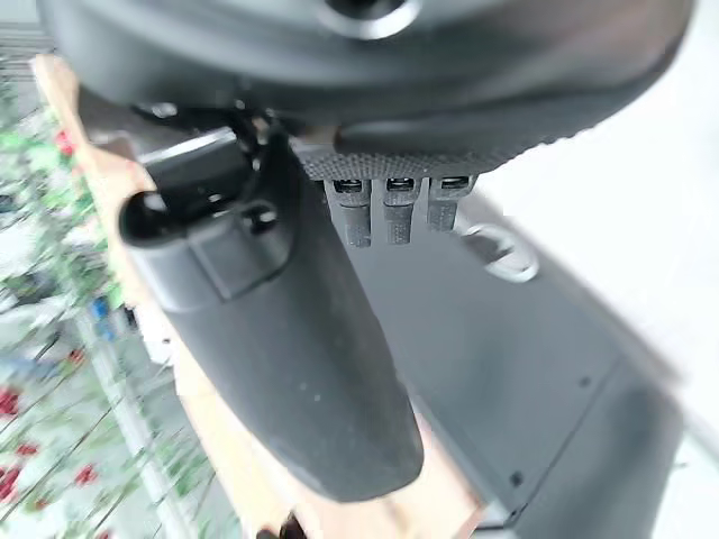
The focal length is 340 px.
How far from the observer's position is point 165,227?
0.057 metres

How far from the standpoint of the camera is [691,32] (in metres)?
0.381

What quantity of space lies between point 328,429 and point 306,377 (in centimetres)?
1.8

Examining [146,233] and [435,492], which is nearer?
[146,233]

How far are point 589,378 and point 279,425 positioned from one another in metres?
0.532

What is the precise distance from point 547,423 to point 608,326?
0.843 ft

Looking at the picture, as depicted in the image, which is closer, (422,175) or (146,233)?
(146,233)

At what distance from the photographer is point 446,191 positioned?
0.123 meters

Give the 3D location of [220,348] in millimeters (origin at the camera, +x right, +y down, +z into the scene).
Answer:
(-25, 13, 62)

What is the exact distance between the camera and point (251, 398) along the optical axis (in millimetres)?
70

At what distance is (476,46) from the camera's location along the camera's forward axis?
0.044 meters

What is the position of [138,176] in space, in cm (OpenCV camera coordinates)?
(-39.6, -18.7, 61.4)

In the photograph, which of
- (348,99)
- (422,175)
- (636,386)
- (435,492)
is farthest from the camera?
(636,386)

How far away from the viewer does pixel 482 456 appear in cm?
35.9

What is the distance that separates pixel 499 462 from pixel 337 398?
363 mm

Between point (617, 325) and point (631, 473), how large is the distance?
0.238 metres

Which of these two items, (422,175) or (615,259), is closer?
(422,175)

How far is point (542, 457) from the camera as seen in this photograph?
37.6 centimetres

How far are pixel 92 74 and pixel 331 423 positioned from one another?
7.6cm

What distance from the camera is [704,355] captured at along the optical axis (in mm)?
477

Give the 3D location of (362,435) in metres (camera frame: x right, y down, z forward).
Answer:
(0.001, 0.039, 0.086)

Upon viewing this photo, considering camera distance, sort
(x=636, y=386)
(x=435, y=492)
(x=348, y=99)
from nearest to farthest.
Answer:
(x=348, y=99), (x=435, y=492), (x=636, y=386)

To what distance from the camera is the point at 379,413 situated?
87 mm
